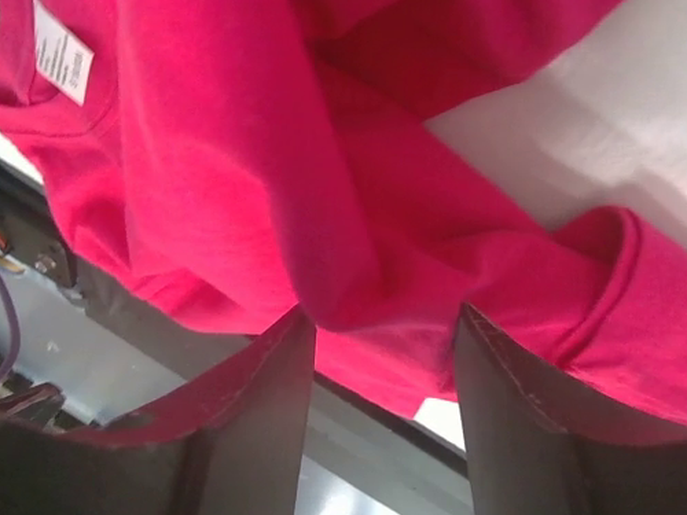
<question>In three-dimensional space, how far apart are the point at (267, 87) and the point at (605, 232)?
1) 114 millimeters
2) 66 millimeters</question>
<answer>1</answer>
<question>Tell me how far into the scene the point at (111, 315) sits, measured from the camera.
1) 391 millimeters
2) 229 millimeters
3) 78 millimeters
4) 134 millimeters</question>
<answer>1</answer>
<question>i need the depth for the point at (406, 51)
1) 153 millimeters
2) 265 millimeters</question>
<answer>1</answer>
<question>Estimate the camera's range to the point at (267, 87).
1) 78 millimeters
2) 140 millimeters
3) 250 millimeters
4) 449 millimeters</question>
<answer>2</answer>
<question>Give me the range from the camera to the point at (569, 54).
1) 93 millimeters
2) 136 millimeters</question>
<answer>2</answer>
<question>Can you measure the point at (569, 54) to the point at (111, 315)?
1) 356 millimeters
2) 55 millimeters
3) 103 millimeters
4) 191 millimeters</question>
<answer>1</answer>
